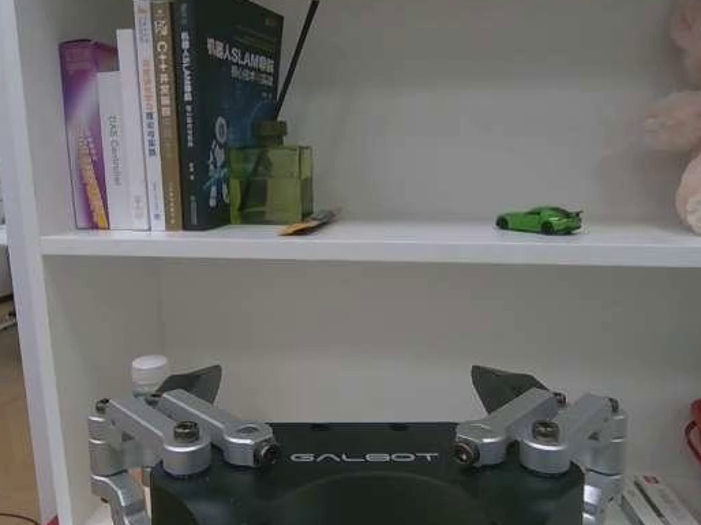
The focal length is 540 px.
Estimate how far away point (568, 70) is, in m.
0.638
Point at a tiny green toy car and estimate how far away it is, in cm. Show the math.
Position in the image: (543, 218)
Opposite edges: (497, 220), (580, 220)
Span in the image = 580 - 497 = 83 px
Real span: about 7.7 cm
Distance = focal length * real span / span in the image = 540 * 7.7 / 83 = 50.1 cm
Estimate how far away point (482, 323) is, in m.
0.714
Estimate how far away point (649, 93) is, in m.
0.624
